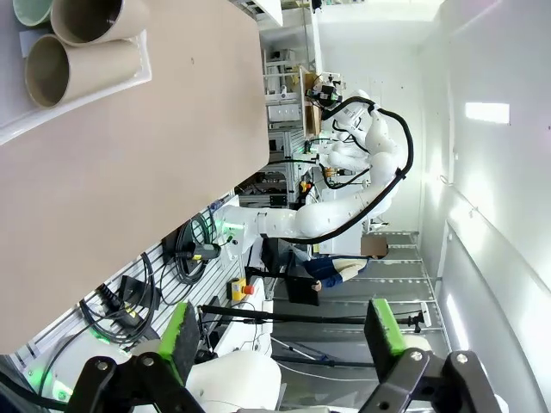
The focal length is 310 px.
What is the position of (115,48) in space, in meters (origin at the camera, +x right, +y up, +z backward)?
(-0.204, 0.207, -0.325)

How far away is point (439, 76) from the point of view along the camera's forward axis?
3.274 metres

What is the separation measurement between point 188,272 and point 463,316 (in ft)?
11.186

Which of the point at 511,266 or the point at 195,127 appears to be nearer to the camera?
the point at 195,127

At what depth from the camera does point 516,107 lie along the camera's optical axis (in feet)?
6.305

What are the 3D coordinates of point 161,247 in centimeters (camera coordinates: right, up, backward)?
(-30.1, -9.6, -78.3)

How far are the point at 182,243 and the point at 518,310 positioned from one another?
2.632 m

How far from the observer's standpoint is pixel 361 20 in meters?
3.180

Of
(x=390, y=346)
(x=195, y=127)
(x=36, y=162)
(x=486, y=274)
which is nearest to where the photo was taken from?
(x=390, y=346)

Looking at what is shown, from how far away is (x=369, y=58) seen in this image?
144.58 inches

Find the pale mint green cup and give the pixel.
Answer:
(32, 11)

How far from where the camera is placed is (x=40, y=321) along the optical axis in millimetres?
291

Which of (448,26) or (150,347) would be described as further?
(448,26)

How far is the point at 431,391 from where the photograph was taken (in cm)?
8.5

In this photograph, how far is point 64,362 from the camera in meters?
0.417

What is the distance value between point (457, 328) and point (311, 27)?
12.554 ft

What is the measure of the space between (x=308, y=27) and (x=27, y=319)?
3.606 metres

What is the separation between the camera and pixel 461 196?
307.2 cm
